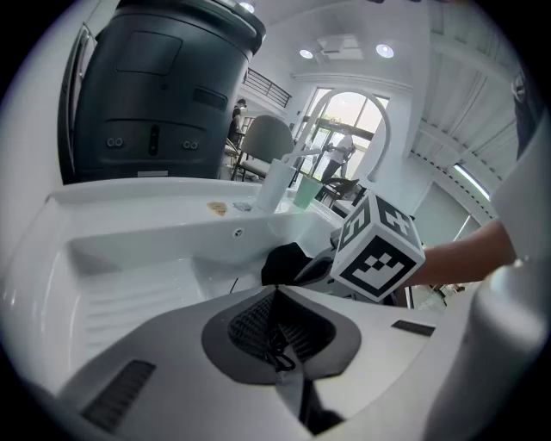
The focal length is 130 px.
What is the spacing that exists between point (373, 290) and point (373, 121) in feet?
18.483

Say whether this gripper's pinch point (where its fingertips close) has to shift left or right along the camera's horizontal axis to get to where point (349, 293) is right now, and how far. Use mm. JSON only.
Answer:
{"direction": "right", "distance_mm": 74}

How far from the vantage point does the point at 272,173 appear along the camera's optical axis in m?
0.265

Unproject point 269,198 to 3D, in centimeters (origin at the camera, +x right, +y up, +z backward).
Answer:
(-1.1, 5.3, -28.7)

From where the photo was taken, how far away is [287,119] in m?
5.215

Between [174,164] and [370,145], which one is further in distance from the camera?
[370,145]

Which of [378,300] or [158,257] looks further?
[158,257]

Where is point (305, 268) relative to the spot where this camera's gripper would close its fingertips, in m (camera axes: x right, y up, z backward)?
(0.050, -0.031, -0.119)

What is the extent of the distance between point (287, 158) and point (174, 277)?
292 millimetres

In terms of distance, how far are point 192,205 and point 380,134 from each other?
5.260m

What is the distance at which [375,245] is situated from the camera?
8.6 cm

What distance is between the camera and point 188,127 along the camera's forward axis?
12.16 inches

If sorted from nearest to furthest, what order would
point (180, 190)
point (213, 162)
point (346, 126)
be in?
point (180, 190)
point (213, 162)
point (346, 126)

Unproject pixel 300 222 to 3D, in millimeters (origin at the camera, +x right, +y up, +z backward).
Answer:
(82, -1, -401)

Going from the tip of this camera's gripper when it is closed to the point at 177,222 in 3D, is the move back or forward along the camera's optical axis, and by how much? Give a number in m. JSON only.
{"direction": "forward", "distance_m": 0.057}

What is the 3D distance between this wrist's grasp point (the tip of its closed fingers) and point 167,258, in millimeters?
180

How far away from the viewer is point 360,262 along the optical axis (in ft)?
0.317

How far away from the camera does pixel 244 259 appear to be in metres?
0.304

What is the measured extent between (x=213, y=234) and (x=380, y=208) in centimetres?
23.3

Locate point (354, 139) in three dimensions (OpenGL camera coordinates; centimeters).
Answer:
(288.9, 296.8, -377.7)

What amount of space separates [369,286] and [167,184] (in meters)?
0.321

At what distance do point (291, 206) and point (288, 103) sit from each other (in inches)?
285.08

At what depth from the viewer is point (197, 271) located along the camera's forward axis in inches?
7.91

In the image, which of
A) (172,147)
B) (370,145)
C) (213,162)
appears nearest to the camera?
(172,147)

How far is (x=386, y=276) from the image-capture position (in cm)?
8.8

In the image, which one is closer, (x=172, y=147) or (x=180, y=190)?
(x=180, y=190)

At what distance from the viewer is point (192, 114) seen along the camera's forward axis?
0.944 ft
